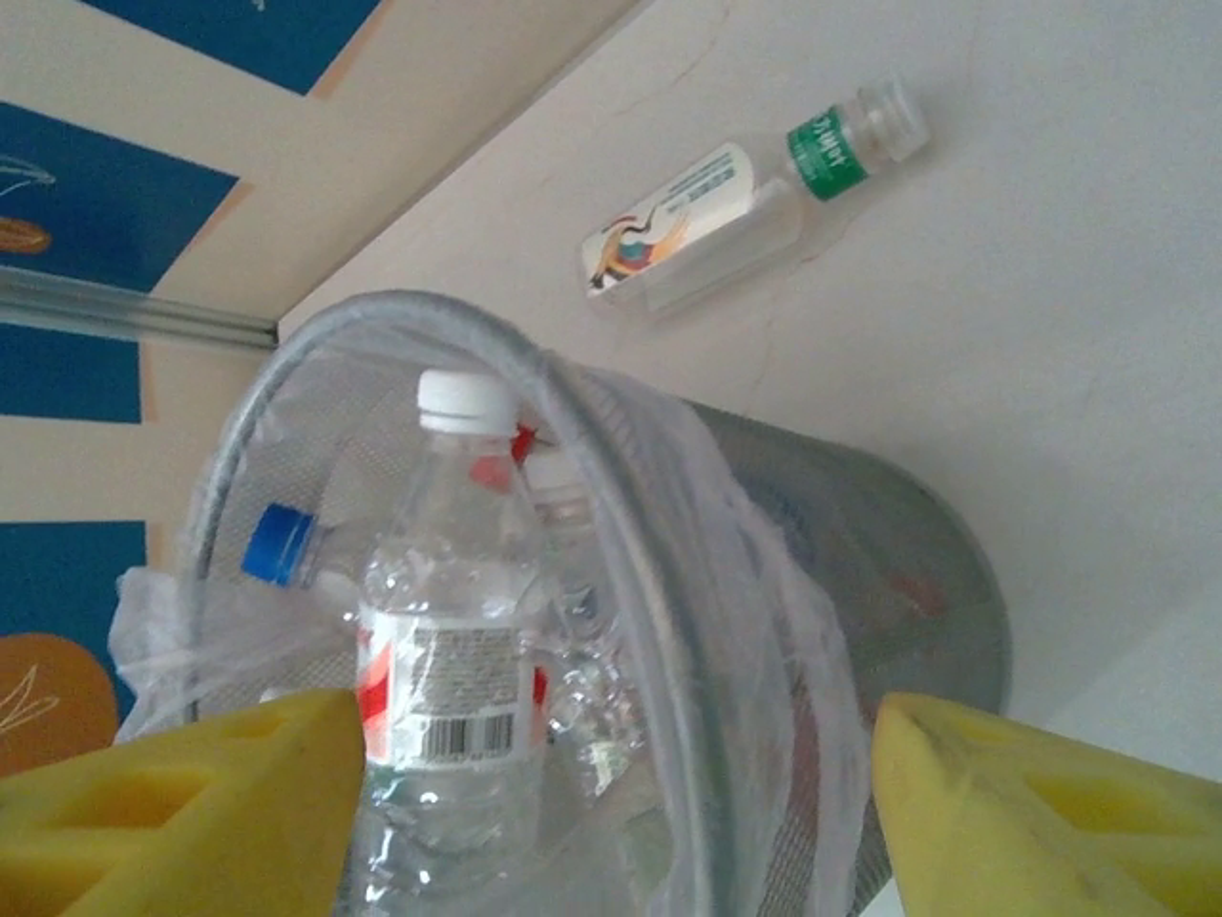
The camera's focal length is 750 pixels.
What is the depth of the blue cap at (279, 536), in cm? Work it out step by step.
Real span: about 3.0 cm
Opposite edges: (262, 580), (291, 507)
Span in pixels = sqrt((291 - 262)^2 + (580 - 507)^2) = 79 px
Depth = focal length * real span / span in pixels = 750 * 3.0 / 79 = 28.5 cm
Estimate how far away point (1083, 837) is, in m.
0.061
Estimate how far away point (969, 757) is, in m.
0.073
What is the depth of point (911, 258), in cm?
39.0
